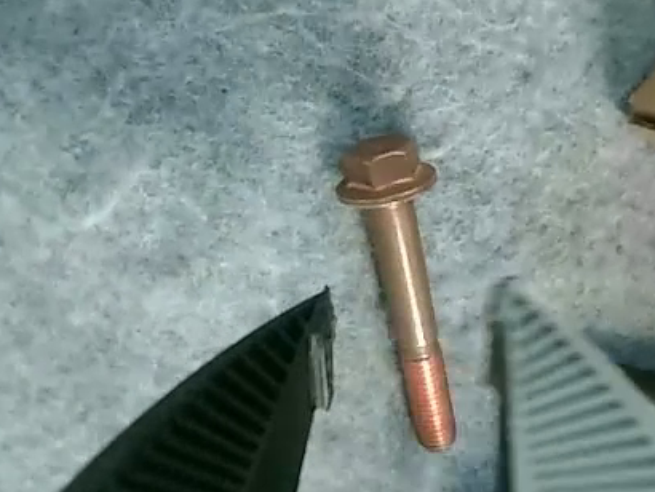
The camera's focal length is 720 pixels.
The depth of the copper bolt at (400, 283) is 15.4 centimeters.
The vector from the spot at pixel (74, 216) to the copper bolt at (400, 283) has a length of 6.9 centimeters.
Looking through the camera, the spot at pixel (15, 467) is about 16.3 centimeters away.
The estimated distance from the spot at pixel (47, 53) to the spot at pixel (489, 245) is 10.0 centimeters.
